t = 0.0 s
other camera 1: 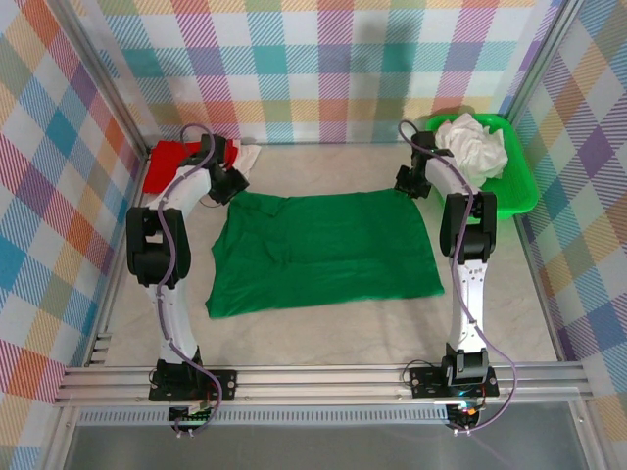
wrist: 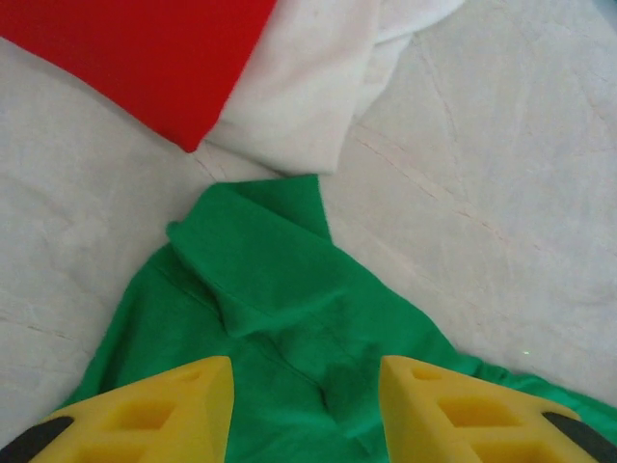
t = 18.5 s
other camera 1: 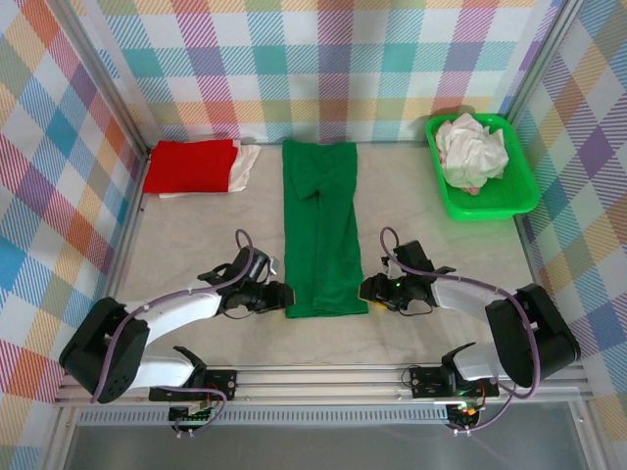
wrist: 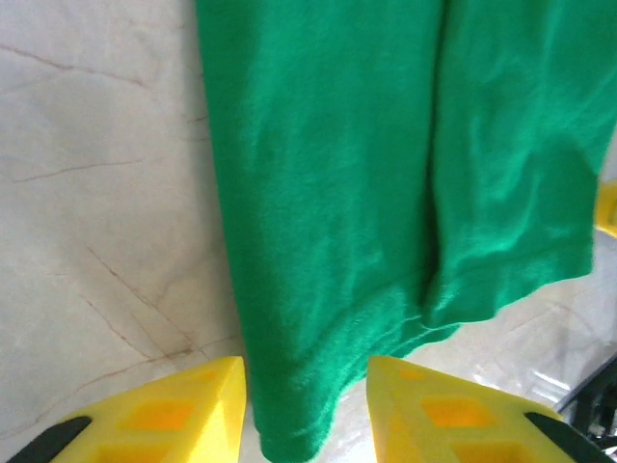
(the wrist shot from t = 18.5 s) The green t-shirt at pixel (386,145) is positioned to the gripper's right.
